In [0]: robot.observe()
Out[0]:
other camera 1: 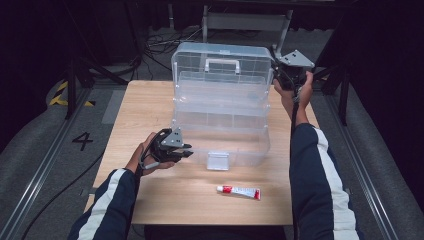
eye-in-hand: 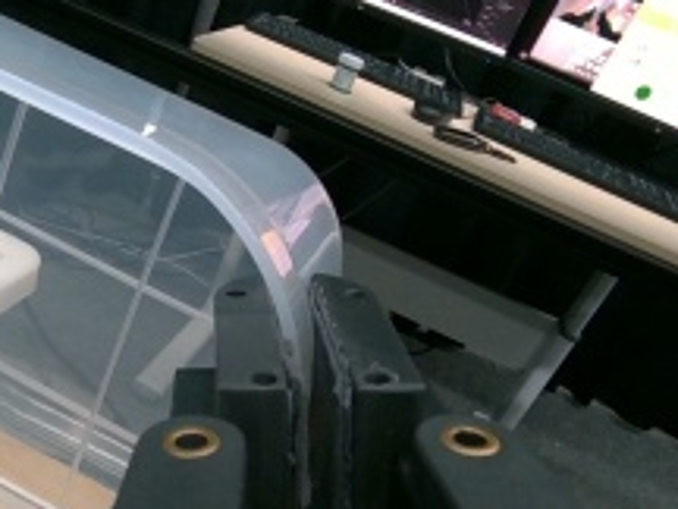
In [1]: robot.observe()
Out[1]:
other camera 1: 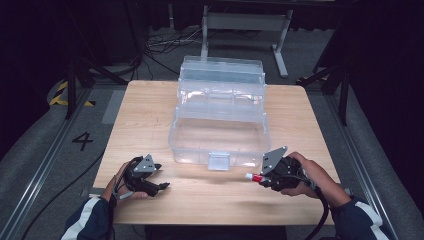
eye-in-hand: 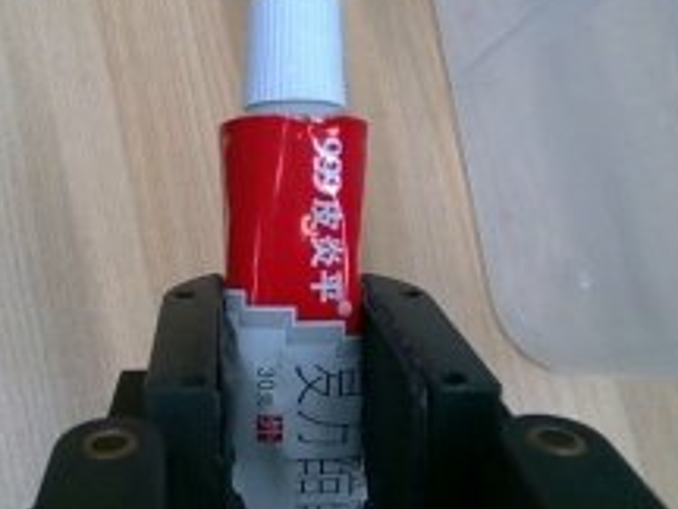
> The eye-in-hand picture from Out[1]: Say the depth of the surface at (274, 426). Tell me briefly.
Close to 0.09 metres.
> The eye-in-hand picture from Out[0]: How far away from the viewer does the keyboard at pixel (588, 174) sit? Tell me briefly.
1.26 metres, roughly.
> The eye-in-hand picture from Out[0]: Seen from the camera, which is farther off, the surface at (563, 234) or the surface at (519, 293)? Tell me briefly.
The surface at (519, 293), I'd say.
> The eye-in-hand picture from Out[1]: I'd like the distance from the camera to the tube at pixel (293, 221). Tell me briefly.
0.09 metres or so.
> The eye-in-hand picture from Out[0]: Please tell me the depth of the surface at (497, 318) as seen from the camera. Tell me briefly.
Approximately 1.61 metres.
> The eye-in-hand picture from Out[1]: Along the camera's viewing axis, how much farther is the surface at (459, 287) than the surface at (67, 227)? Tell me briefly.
0.03 metres more distance.
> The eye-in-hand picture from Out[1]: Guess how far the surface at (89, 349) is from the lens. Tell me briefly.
Looks like 0.18 metres.
